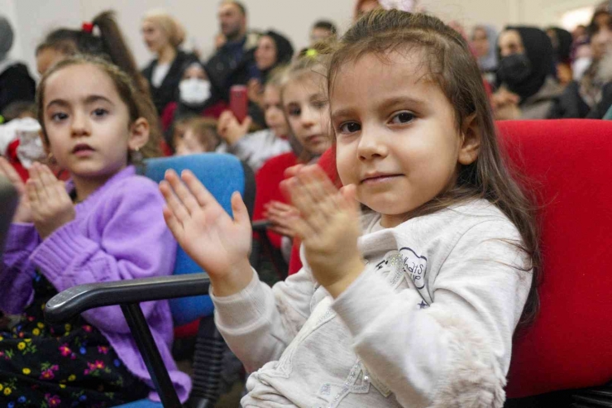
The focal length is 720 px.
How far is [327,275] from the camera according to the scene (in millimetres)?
888

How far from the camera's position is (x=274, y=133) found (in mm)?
3568

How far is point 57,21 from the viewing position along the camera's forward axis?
20.0 feet

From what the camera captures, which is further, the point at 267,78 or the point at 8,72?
the point at 267,78

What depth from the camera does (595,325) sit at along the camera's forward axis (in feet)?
3.42

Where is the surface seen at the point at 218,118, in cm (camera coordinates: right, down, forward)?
(-57, -56, 468)

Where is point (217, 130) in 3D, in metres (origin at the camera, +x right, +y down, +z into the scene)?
(-0.48, -0.40, 3.90)

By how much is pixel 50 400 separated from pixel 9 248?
431 mm

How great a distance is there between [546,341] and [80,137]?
3.85ft

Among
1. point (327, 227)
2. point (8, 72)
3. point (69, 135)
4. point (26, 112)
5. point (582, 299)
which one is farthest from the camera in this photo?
point (8, 72)

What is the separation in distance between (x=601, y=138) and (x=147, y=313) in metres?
0.97

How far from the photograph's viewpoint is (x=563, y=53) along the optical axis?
19.3ft

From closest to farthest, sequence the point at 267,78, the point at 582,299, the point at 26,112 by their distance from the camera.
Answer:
the point at 582,299
the point at 26,112
the point at 267,78

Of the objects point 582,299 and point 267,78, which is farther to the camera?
point 267,78

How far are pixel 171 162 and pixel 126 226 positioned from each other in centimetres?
27

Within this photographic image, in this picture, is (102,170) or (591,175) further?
(102,170)

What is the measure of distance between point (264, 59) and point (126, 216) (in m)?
3.31

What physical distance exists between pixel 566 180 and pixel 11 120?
2.58 meters

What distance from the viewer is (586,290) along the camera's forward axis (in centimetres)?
106

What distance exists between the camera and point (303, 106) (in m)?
2.64

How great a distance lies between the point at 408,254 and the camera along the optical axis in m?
1.04

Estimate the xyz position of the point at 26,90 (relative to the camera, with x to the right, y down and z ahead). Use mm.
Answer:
(-1540, -623, 3934)

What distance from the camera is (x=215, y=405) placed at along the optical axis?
1.61 meters
